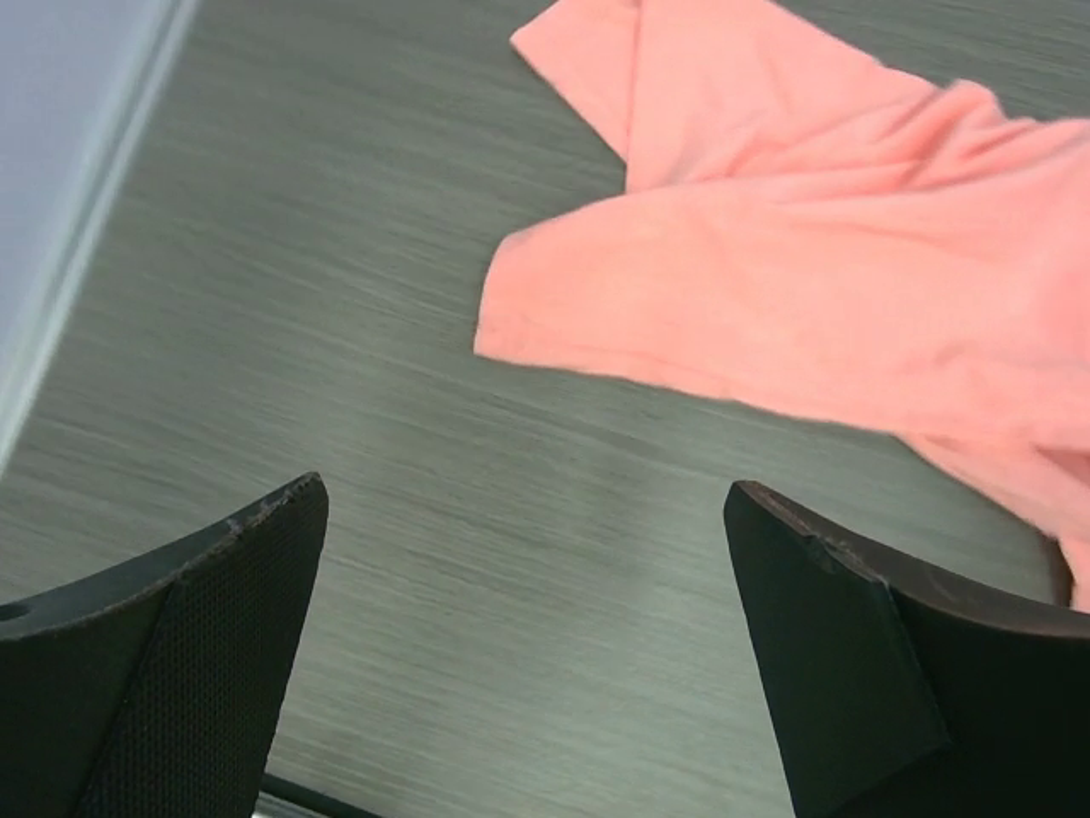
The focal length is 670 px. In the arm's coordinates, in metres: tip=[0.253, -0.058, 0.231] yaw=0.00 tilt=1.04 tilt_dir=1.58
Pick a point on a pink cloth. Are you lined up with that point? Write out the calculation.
Pink cloth: pixel (838, 242)
Spot straight below the gripper: (543, 509)
Offset right in the image ≈ 0.169 m
Offset up in the image ≈ 0.149 m
Image right, in the arm's axes = (cos(yaw), sin(yaw)) = (cos(0.00), sin(0.00)) = (1.000, 0.000)
Image up, in the arm's axes = (-sin(yaw), cos(yaw)) = (0.000, 1.000)
Move = offset right · image right + offset up · image up = 0.169 · (1.000, 0.000) + 0.149 · (0.000, 1.000) = (0.169, 0.149) m
Target = tip + move = (0.253, -0.058) + (0.169, 0.149) = (0.422, 0.091) m
Length of the move = √(0.169² + 0.149²) = 0.225 m
Lined up (within 0.02 m)? 0.225 ≥ 0.02, so no
